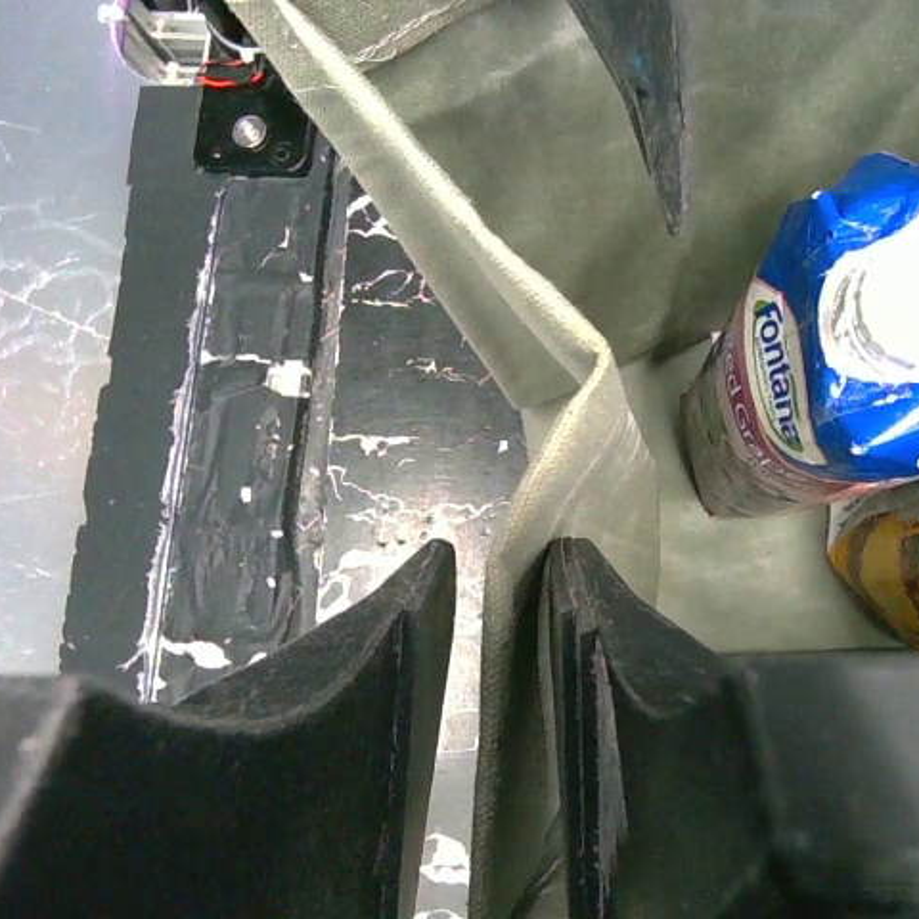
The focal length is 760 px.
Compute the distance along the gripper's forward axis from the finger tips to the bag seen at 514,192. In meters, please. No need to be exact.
around 0.13 meters
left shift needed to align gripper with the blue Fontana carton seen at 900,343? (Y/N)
N
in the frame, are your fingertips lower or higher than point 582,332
lower
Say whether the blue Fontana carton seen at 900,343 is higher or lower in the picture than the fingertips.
higher
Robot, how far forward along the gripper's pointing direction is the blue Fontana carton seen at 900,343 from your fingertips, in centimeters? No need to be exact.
around 4 centimeters
